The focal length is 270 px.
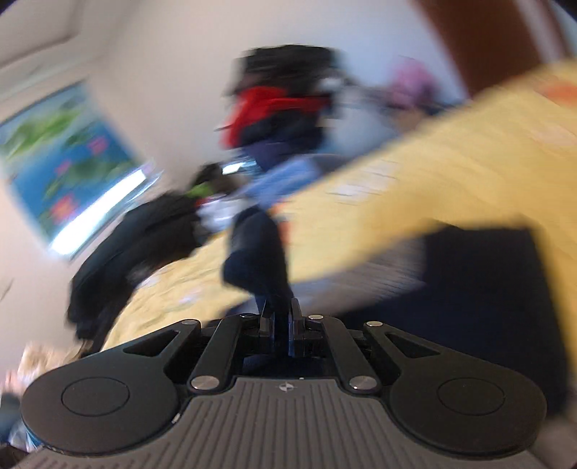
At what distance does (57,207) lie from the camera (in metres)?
1.629

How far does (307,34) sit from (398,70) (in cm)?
80.5

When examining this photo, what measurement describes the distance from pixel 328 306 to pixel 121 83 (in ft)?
11.147

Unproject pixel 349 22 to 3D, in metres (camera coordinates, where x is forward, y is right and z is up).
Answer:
(1.495, 0.487, 1.667)

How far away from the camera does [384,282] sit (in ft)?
0.741

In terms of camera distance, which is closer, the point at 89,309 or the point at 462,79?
the point at 89,309

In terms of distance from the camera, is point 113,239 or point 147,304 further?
point 113,239

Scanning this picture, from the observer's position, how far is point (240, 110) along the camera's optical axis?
1.515 meters

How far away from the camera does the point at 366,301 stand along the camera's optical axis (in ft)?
0.721

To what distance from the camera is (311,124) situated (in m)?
1.484

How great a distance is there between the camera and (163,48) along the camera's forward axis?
1.981 m

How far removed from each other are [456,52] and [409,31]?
0.385m

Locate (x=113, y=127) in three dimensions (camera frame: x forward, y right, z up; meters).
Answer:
(2.166, -1.772, 1.168)

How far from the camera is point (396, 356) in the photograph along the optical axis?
6.6cm

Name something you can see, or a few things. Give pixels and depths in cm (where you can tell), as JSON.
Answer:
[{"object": "dark navy garment", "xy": [257, 249]}, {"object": "yellow bedspread", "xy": [450, 180], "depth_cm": 26.8}]

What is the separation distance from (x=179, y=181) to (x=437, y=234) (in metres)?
2.866

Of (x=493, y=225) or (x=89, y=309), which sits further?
(x=89, y=309)

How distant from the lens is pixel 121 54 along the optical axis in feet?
6.847
